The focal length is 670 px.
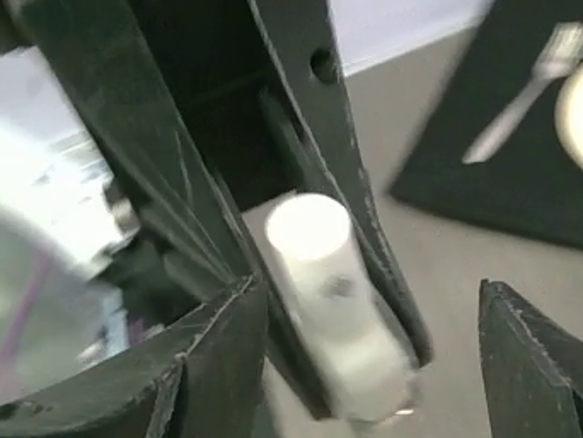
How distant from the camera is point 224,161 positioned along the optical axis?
0.669 ft

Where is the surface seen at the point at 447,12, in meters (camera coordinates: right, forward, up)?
(0.191, 0.798, 0.253)

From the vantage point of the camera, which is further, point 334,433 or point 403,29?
point 403,29

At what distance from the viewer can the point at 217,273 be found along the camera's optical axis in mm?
168

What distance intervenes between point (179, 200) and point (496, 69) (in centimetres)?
59.4

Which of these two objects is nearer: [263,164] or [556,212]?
[263,164]

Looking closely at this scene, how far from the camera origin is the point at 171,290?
1.622 ft

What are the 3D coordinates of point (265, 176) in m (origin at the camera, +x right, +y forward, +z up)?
(-0.008, 0.213, 0.013)

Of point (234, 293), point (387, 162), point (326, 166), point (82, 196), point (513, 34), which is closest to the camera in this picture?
point (234, 293)

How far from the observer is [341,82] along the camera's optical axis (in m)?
0.169

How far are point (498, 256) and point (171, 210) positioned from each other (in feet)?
1.484

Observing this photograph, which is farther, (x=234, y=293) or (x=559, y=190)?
(x=559, y=190)

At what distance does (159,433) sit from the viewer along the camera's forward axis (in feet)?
0.274

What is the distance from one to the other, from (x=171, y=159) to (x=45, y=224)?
0.345 metres

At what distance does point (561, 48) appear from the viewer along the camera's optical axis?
2.192 feet

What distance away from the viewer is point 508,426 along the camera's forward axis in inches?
4.08

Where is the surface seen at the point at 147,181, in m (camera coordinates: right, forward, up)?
(-0.033, 0.161, 0.009)

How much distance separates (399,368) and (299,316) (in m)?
0.027

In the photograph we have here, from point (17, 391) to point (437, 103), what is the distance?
18.97 inches

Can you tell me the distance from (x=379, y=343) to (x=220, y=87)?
0.276 feet

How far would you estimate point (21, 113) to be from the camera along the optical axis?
76.7 centimetres

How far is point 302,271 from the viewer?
0.133 metres

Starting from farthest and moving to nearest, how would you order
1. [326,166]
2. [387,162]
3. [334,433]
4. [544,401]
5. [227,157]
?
[387,162] > [334,433] > [227,157] > [326,166] > [544,401]
